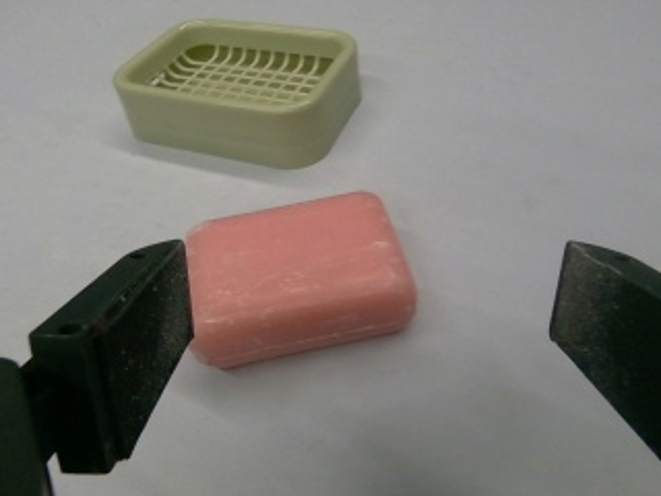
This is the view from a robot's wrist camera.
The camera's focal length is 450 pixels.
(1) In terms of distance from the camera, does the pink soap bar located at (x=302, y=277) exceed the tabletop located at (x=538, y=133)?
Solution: No.
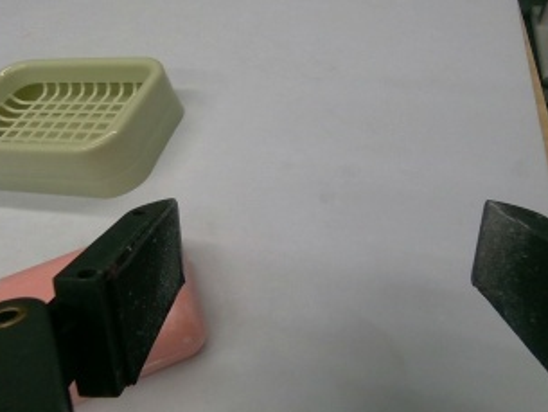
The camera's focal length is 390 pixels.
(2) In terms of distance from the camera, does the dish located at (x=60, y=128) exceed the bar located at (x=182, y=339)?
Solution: Yes.
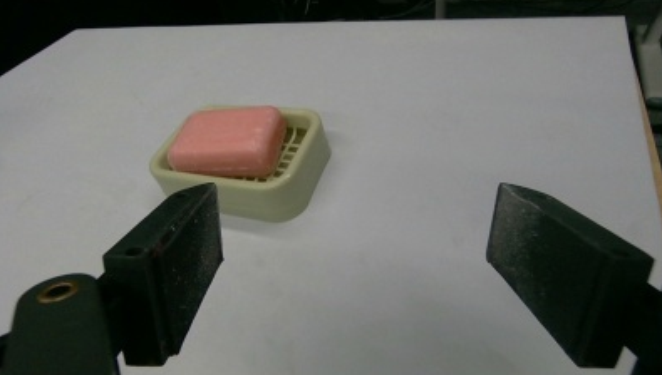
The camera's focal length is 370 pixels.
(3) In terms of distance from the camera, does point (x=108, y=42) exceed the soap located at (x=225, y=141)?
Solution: Yes.
